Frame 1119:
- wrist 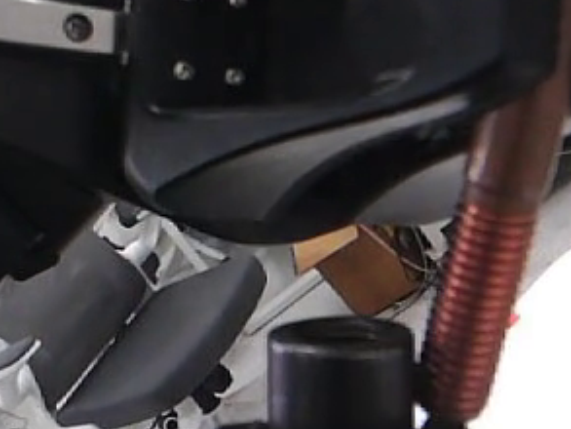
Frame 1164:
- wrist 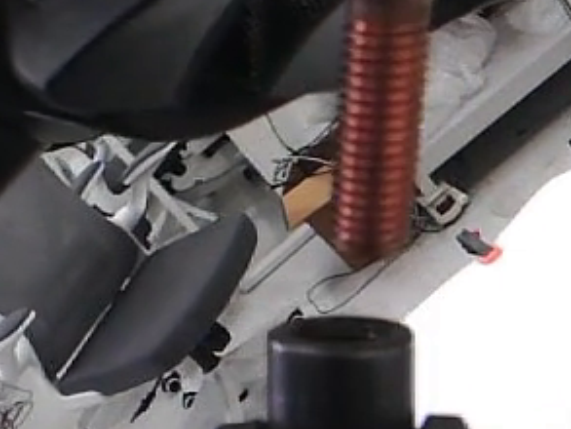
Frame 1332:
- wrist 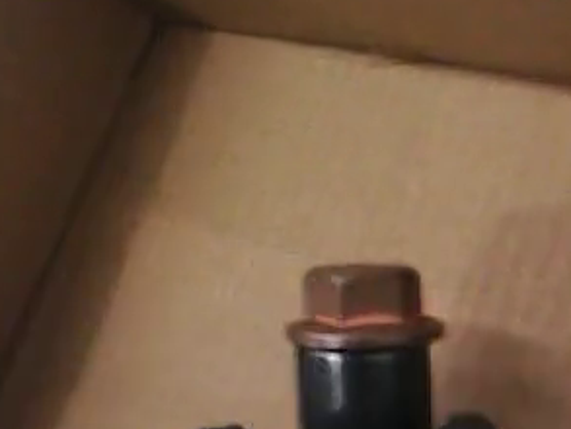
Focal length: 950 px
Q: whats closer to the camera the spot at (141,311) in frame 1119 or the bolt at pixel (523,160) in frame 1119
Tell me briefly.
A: The bolt at pixel (523,160) in frame 1119 is closer.
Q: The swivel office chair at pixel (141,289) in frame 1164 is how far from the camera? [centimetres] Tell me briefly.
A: Estimated at 246 cm.
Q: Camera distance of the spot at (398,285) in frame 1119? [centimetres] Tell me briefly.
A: Roughly 261 cm.
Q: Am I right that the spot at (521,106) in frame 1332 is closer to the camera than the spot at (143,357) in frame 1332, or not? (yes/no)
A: Yes.
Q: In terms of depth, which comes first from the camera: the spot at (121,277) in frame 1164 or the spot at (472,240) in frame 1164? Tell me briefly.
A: Looks like the spot at (472,240) in frame 1164.
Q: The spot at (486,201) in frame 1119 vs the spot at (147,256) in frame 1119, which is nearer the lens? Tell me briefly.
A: Pretty sure it's the spot at (486,201) in frame 1119.
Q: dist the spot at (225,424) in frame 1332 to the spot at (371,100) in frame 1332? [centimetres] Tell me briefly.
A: 6 cm
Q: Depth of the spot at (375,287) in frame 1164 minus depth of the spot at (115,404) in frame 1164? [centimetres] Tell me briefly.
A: Approximately -58 cm.
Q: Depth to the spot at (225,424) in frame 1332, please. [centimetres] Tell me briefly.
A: 17 cm or so.
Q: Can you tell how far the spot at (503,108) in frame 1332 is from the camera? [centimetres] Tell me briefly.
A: Close to 16 cm.
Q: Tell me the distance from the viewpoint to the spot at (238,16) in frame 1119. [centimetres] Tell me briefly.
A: 14 cm, roughly.
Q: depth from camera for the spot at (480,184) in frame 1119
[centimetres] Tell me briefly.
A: It's 11 cm away.
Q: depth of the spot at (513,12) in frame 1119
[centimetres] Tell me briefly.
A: About 10 cm.
